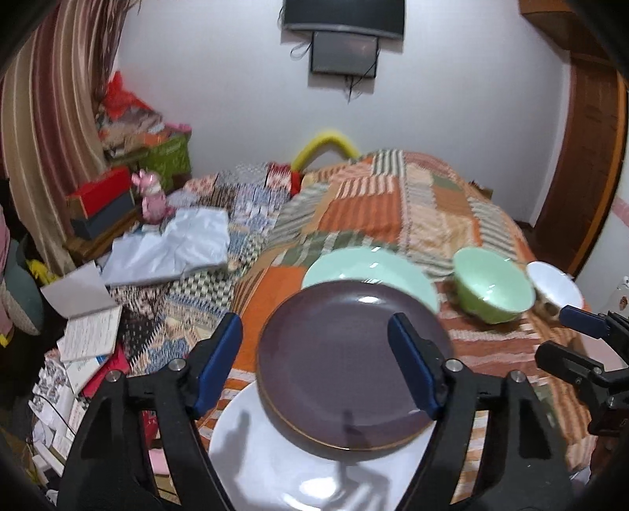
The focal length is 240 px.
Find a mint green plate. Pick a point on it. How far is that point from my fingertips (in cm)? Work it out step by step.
Where the fingertips would meet: at (314, 316), depth ≈ 13.1 cm
Mint green plate: at (369, 271), depth ≈ 35.3 cm
Forward = object depth - fingertip depth = 35.3 - 13.1 = 22.2 cm
Right of the fingertips ≈ 8.1 cm
Down from the fingertips ≈ -0.9 cm
Straight-line distance = √(forward² + right² + down²) = √(22.2² + 8.1² + (-0.9)²) = 23.6 cm
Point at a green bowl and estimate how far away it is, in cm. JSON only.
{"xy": [490, 291], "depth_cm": 30.7}
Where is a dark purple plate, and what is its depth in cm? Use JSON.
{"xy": [346, 373], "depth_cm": 19.5}
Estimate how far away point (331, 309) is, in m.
0.249
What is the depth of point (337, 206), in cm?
53.0
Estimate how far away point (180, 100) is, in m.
1.224
